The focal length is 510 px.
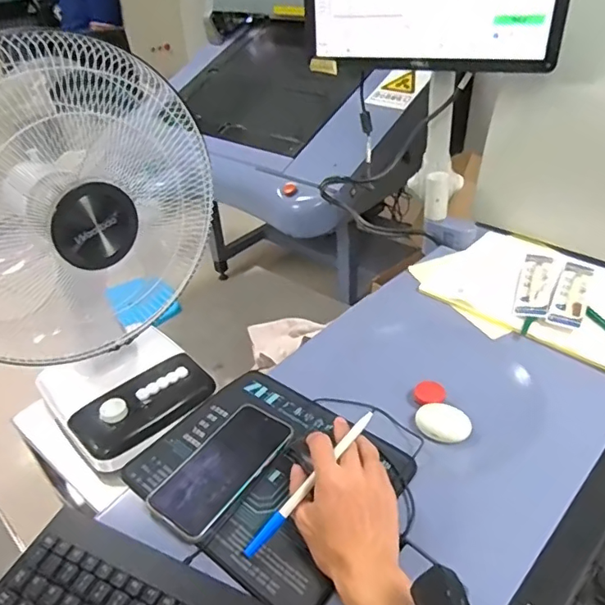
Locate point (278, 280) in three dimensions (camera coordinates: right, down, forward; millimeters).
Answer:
(-62, -56, 1319)

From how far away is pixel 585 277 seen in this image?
779 mm

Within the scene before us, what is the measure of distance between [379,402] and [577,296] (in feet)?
1.12

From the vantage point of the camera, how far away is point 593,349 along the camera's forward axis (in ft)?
2.16

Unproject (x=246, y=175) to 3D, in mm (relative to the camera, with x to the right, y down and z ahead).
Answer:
(-169, -380, 1532)

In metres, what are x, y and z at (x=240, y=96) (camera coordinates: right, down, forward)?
(-0.220, -0.734, 1.817)

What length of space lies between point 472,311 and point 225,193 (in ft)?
3.27

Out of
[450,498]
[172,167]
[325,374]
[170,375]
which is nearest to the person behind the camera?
[450,498]

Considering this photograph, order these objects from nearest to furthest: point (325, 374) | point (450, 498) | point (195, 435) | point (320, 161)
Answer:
1. point (450, 498)
2. point (195, 435)
3. point (325, 374)
4. point (320, 161)

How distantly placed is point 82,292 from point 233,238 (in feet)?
5.50

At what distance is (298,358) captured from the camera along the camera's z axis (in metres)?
0.69

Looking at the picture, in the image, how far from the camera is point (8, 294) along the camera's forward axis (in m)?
0.74

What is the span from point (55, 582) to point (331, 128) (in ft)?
4.60

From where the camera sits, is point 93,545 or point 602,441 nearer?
point 93,545

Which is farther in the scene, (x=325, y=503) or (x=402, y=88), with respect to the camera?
(x=402, y=88)

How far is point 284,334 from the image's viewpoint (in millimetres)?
1135

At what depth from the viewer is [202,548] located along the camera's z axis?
475mm

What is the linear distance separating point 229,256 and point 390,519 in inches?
86.55

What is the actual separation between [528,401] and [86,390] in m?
0.78

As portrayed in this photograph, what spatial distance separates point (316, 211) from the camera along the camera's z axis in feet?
4.90

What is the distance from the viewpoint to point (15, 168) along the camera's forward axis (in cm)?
77.0

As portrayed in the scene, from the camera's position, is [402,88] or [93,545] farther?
[402,88]

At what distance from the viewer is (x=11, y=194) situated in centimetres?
76.7
